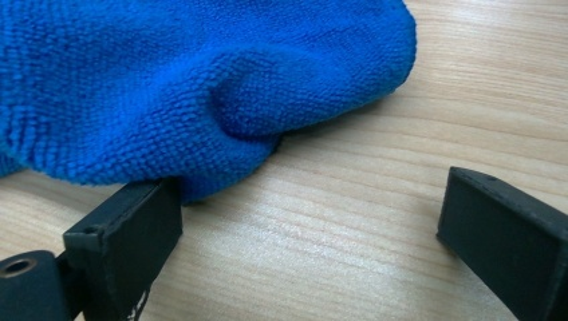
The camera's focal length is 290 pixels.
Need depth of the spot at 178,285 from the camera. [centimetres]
9.1 cm
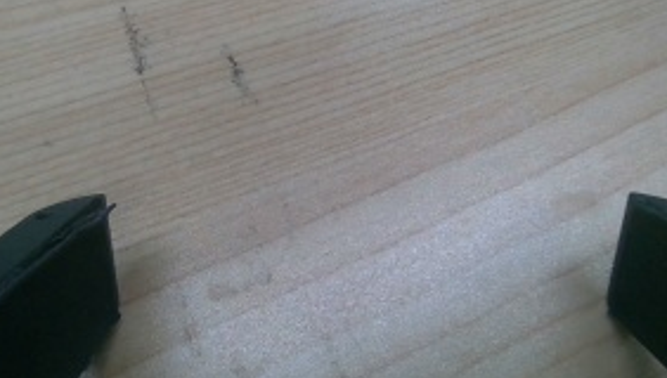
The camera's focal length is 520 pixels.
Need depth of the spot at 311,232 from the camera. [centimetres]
10.4 cm
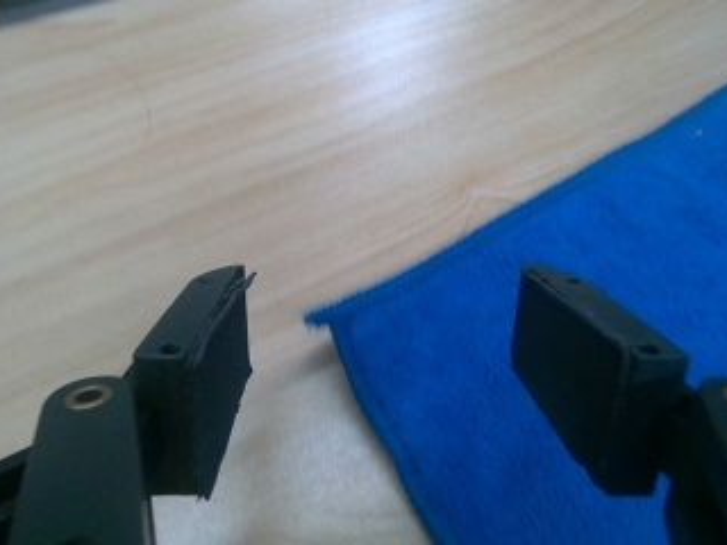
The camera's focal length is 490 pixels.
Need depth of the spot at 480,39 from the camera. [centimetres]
22.4 cm
